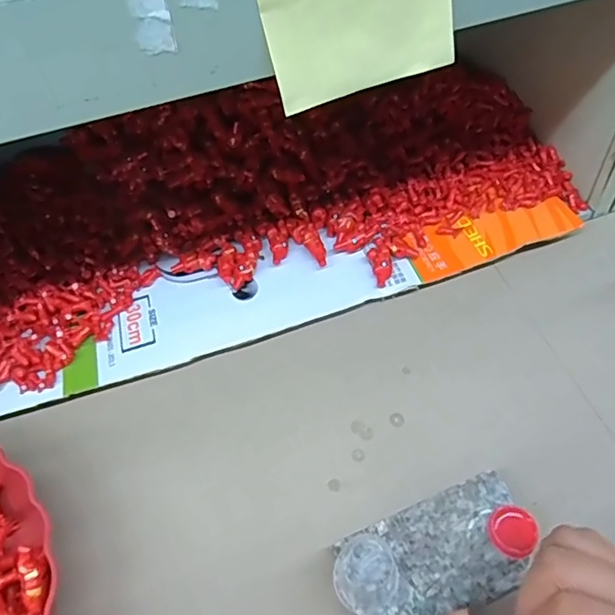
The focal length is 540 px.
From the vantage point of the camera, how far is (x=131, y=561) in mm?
350

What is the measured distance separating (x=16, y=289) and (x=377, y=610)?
0.370 meters

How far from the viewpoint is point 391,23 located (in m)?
0.263

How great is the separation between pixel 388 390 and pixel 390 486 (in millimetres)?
67

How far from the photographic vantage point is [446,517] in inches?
13.07

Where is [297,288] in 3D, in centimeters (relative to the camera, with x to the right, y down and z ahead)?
(-0.8, -1.7, 44.6)

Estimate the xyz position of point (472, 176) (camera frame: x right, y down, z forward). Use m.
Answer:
(0.155, -0.124, 0.491)

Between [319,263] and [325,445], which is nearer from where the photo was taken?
[325,445]

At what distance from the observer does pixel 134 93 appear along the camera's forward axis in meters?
0.257

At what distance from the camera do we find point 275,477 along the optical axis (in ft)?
1.231

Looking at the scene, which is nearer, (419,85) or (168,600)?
(168,600)

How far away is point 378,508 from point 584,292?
0.246 metres

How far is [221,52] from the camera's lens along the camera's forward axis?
252mm

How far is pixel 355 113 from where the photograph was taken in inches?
21.51

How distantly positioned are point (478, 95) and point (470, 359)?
0.900 feet

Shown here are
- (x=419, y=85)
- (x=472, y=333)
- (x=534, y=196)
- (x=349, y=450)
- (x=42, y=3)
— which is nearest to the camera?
(x=42, y=3)

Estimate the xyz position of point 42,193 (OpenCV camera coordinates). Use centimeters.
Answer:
(-25.9, -11.3, 52.5)

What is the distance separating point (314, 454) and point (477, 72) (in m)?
0.414

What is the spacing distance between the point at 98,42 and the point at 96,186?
316mm

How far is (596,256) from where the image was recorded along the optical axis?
45.0cm

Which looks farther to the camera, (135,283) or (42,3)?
(135,283)

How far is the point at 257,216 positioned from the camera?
1.586ft

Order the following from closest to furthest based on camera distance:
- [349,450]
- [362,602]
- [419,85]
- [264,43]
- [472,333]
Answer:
[264,43]
[362,602]
[349,450]
[472,333]
[419,85]
